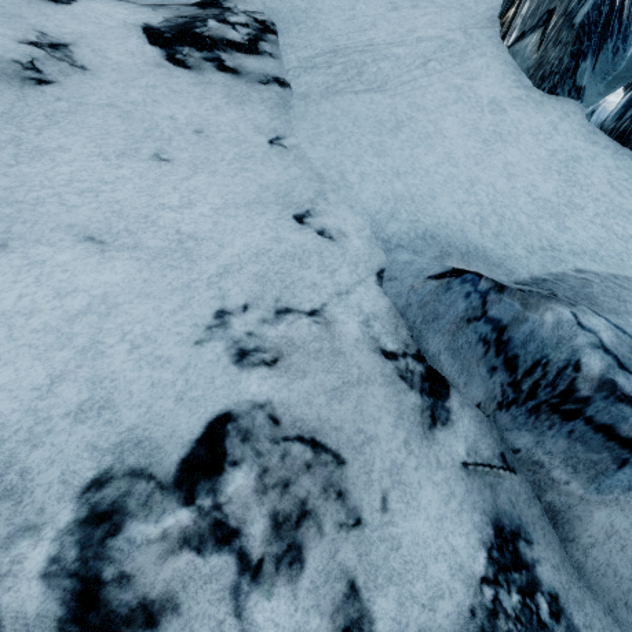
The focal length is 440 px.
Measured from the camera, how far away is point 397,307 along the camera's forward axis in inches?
115

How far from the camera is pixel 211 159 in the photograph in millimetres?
3686

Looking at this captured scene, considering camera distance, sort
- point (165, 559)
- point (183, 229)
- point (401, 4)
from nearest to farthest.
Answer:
point (165, 559)
point (183, 229)
point (401, 4)

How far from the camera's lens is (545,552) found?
7.47 ft

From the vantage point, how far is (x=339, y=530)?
6.14ft

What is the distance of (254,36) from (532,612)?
6212 mm

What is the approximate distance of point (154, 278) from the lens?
2.55 meters

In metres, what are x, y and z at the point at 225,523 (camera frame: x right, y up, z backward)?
(-0.35, -0.79, -1.73)

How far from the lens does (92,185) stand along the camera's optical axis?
3.02 metres

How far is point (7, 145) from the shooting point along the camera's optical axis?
3.01 m

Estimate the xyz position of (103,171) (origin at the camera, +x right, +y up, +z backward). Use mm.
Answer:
(-1585, 1083, -3171)

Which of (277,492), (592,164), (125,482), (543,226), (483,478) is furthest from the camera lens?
(592,164)

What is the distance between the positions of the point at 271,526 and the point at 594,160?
424 cm

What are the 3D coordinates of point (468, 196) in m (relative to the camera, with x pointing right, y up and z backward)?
(1.31, 1.04, -3.78)

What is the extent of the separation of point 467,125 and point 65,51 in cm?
404

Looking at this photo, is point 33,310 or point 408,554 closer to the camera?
point 408,554

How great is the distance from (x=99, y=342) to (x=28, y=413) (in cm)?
45

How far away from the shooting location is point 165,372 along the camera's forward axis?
2.12m

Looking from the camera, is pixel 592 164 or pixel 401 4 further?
pixel 401 4

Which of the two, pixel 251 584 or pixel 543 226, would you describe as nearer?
pixel 251 584

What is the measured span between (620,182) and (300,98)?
3265 millimetres

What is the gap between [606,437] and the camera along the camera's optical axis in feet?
7.69

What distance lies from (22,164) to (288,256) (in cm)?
196
